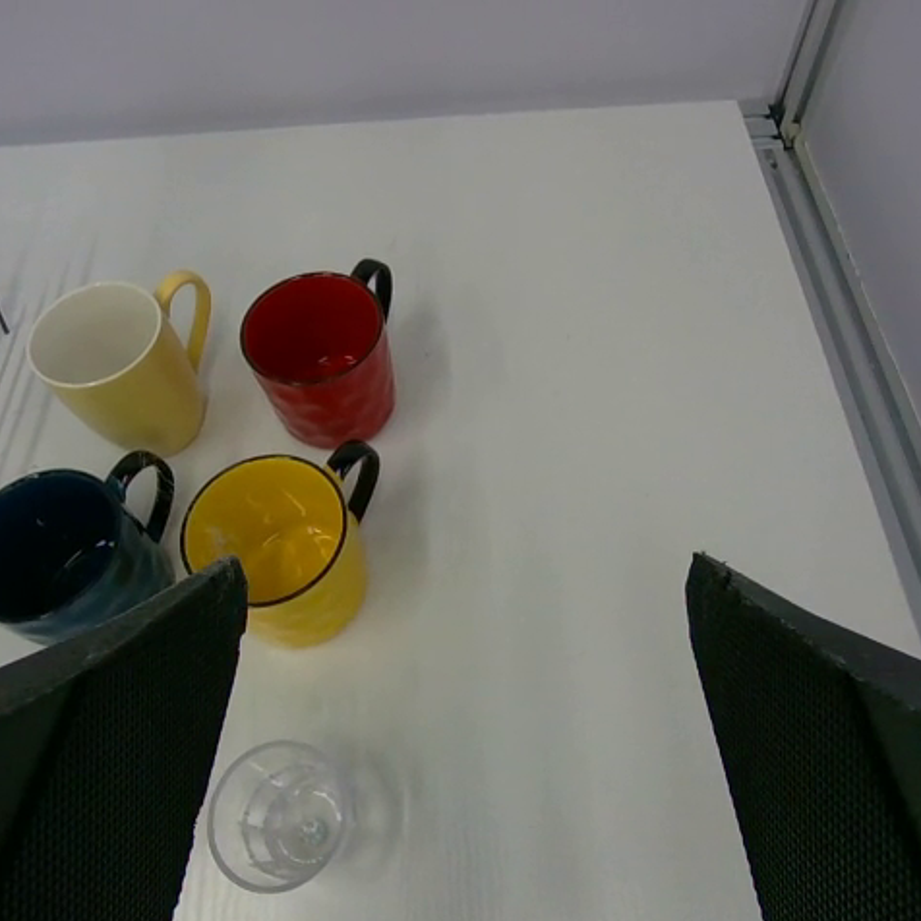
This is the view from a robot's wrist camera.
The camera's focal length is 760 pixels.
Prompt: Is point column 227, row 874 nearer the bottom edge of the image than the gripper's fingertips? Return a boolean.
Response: true

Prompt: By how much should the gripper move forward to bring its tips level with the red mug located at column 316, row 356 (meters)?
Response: 0.318 meters

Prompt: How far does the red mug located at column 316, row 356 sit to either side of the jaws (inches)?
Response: left by 4.0 inches

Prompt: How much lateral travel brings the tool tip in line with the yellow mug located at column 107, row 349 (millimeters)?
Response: left by 228 millimeters

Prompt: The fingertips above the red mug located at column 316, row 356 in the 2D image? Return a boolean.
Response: false

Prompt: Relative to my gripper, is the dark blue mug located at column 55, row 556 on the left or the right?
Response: left

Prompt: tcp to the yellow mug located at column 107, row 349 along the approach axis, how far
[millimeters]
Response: 289 millimeters

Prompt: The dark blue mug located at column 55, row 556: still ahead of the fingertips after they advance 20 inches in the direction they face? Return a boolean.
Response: false

